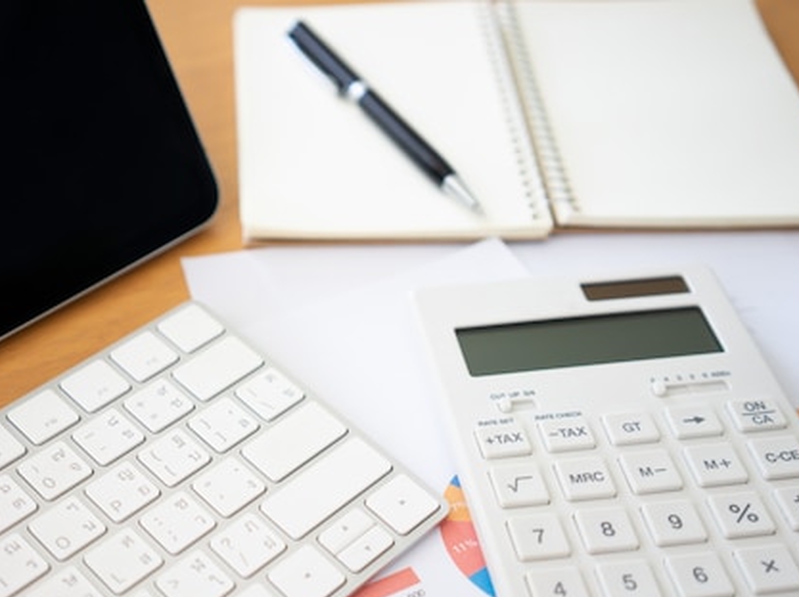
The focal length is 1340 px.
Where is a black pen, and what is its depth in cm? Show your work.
Position in the image: (380, 113)
Endpoints: (292, 27), (478, 209)
Size in the image = √((478 - 292)² + (209 - 27)²) = 260 px
True size ≈ 10.7 cm
Distance from the camera = focal length · true size / size in the image = 1340 · 10.7 / 260 = 55.1 cm
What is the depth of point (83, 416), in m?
0.455
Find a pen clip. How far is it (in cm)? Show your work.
Position in the image: (322, 58)
Endpoints: (294, 25), (351, 85)
Size in the image = √((351 - 294)² + (85 - 25)²) = 83 px
True size ≈ 3.5 cm
Distance from the camera = focal length · true size / size in the image = 1340 · 3.5 / 83 = 56.5 cm
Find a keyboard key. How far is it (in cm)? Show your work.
Position in the image: (326, 486)
Endpoints: (274, 523), (376, 452)
Size in the image = √((376 - 274)² + (523 - 452)²) = 124 px
True size ≈ 4.0 cm
Distance from the camera = focal length · true size / size in the image = 1340 · 4.0 / 124 = 43.2 cm
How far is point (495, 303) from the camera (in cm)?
48.3
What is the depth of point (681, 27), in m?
0.605
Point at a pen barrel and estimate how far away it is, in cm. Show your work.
Position in the image: (405, 136)
Endpoints: (363, 96), (445, 176)
Size in the image = √((445 - 363)² + (176 - 96)²) = 115 px
True size ≈ 4.7 cm
Distance from the camera = focal length · true size / size in the image = 1340 · 4.7 / 115 = 54.8 cm
